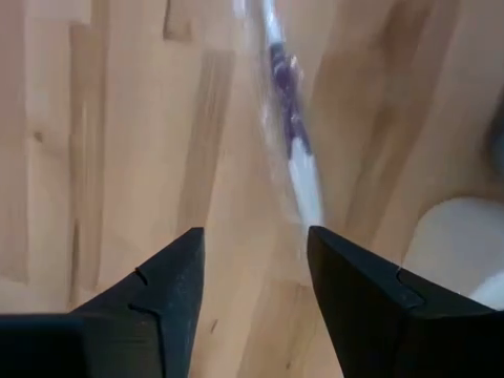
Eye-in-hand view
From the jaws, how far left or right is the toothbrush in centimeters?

3.1 centimeters right

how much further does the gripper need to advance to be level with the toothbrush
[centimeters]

8.9 centimeters

